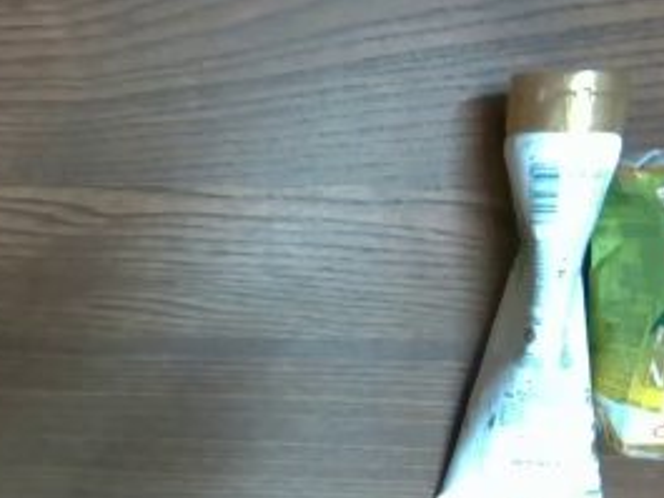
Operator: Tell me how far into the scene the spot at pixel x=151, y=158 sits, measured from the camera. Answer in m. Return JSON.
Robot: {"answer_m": 0.387}
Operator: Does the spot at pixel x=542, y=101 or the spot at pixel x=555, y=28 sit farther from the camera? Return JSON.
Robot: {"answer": "spot at pixel x=555, y=28"}
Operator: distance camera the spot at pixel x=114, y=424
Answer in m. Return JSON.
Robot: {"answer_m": 0.381}
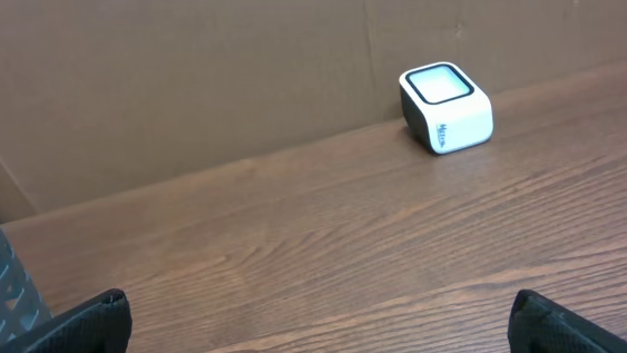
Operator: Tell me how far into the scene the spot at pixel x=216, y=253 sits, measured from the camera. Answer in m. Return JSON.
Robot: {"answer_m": 0.413}
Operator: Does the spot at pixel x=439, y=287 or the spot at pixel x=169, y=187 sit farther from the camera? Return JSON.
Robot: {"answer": "spot at pixel x=169, y=187"}
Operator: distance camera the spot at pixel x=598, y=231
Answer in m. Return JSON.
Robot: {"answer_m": 0.314}
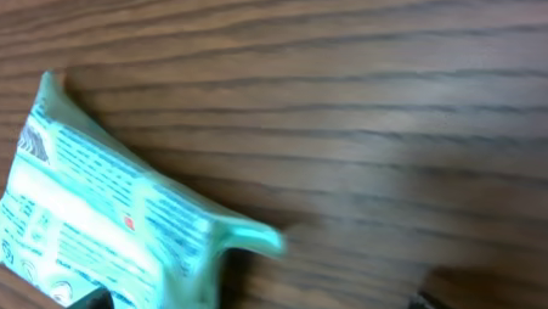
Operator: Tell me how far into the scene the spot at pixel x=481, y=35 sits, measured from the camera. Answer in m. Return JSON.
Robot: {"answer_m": 0.113}
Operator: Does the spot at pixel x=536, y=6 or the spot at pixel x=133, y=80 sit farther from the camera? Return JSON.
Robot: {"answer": "spot at pixel x=133, y=80"}
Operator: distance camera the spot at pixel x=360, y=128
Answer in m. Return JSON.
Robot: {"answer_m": 0.124}
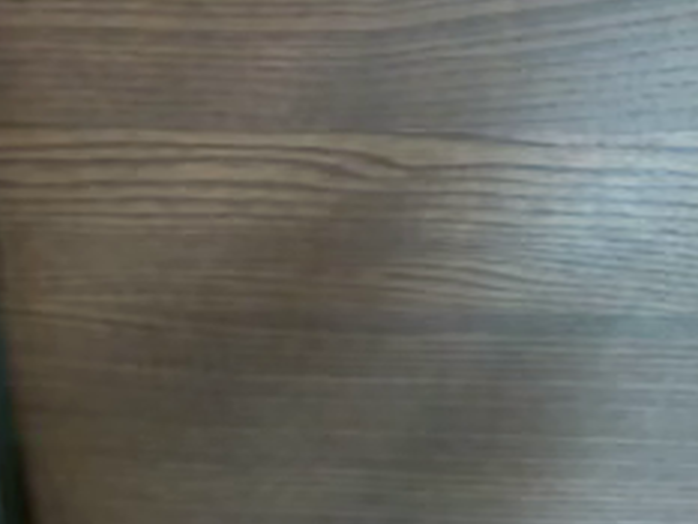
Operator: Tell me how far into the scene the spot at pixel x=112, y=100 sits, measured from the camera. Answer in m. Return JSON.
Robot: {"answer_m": 0.416}
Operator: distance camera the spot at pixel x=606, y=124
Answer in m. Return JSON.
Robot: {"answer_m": 0.381}
